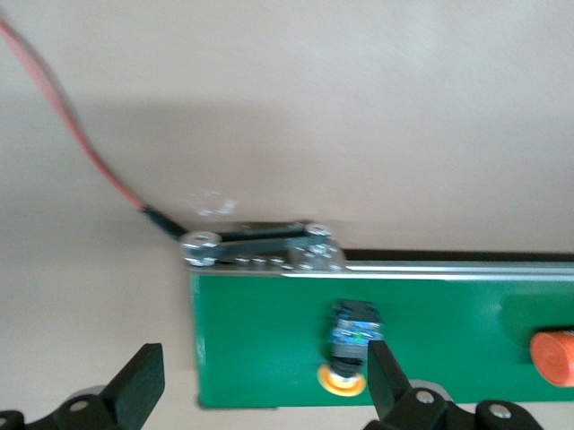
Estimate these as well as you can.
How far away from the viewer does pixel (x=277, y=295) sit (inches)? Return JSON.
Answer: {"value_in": 11.6}
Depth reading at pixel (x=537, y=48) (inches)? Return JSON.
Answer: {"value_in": 11.7}
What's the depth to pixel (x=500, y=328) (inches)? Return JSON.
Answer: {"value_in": 12.6}
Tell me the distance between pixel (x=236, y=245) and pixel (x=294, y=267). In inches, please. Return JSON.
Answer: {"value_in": 2.1}
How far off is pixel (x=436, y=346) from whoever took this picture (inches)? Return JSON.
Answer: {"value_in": 12.7}
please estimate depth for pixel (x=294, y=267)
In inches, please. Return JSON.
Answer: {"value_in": 11.6}
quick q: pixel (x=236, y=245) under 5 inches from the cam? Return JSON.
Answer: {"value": false}
